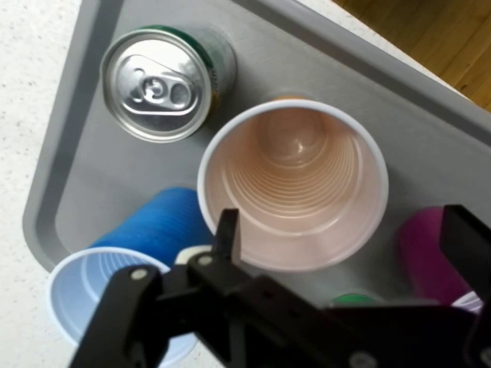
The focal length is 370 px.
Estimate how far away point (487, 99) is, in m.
1.123
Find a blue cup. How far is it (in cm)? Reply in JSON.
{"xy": [165, 228], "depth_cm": 24.1}
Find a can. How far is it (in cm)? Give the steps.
Position in the image: (168, 64)
Endpoints: (164, 143), (170, 26)
Span in the image = sqrt((170 - 164)**2 + (143 - 26)**2) = 117 px
Actual span ~ 5.6 cm
Distance = focal length * actual span / span in the image = 370 * 5.6 / 117 = 17.7 cm
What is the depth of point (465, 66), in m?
1.086
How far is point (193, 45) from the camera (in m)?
0.173
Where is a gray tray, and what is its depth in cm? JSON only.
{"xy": [463, 160], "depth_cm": 29.6}
